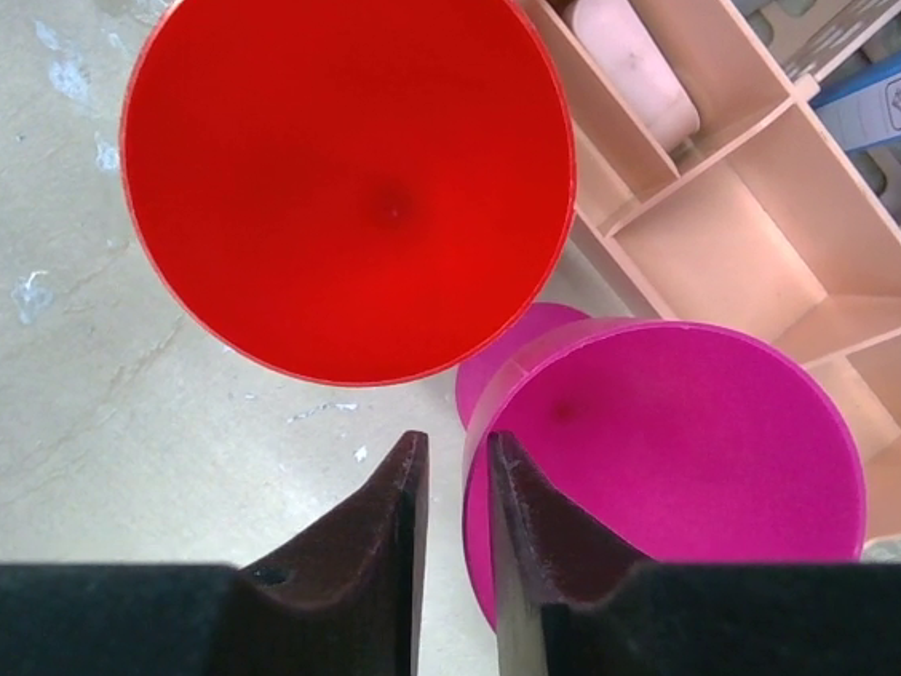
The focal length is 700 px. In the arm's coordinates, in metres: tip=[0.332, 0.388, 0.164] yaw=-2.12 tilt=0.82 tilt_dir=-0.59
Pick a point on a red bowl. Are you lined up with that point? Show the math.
Red bowl: pixel (350, 138)
Spot straight below the gripper: (447, 379)
Gap right in the picture ≈ -0.024 m
Gap up in the picture ≈ 0.070 m
Picture right, in the arm's axes = (cos(yaw), sin(yaw)) = (cos(-2.12), sin(-2.12)) = (-0.522, -0.853)
Picture up, in the arm's axes = (-sin(yaw), cos(yaw)) = (0.853, -0.522)
Move = gap right × picture right + gap up × picture up = -0.024 × (-0.522, -0.853) + 0.070 × (0.853, -0.522) = (0.072, -0.016) m
Target = tip + move = (0.332, 0.388) + (0.072, -0.016) = (0.404, 0.372) m
Distance to move = √(0.072² + (-0.016)²) = 0.074 m
Lined up (within 0.02 m)? 0.074 ≥ 0.02, so no
